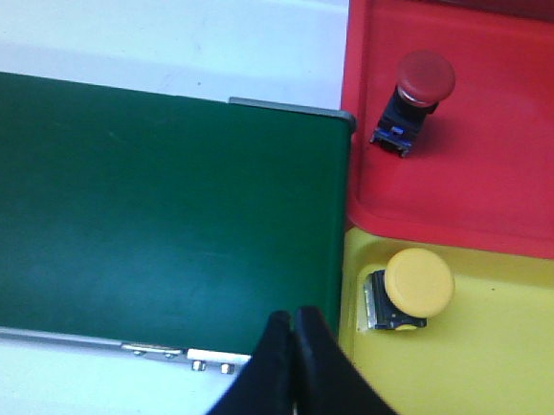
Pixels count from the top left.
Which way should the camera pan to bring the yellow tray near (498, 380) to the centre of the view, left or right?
right

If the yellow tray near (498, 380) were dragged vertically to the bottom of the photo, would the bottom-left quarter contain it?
no

